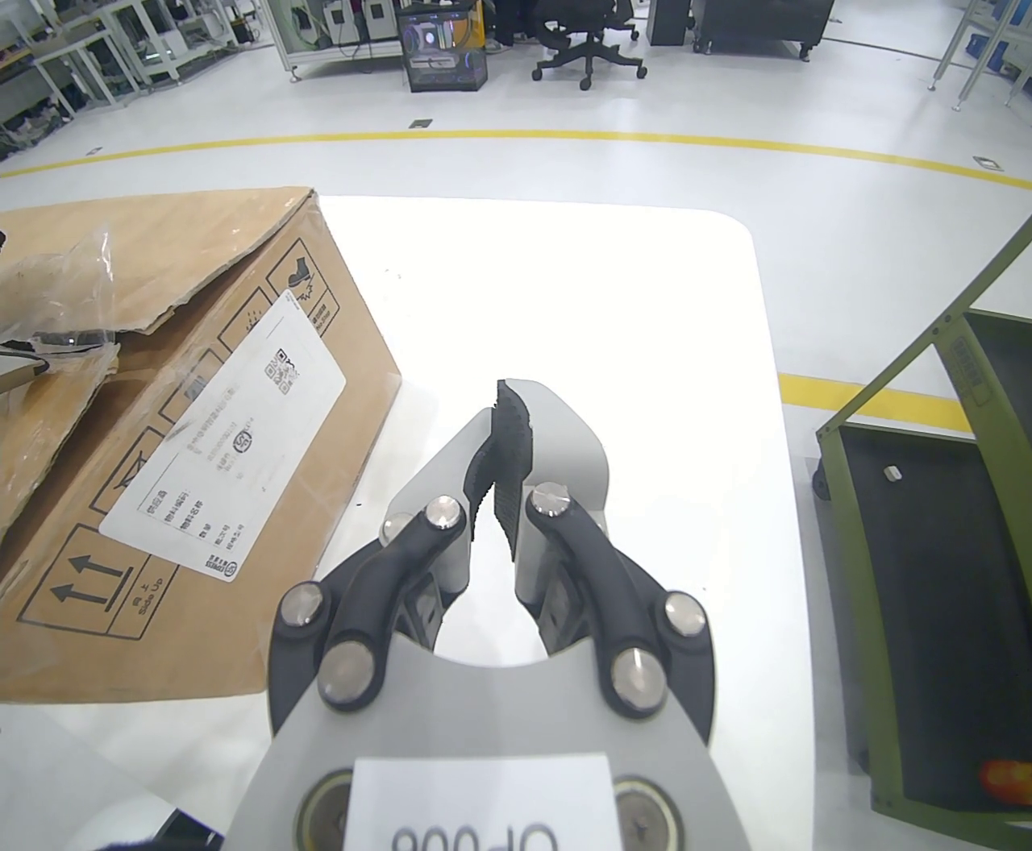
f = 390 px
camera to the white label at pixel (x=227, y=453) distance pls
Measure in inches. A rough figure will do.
7 inches
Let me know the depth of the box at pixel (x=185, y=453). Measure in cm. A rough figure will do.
15 centimeters
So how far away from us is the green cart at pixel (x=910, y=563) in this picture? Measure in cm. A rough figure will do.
64 centimeters
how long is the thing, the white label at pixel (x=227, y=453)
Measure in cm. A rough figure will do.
13 centimeters
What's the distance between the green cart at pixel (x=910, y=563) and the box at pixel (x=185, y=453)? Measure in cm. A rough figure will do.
103 centimeters
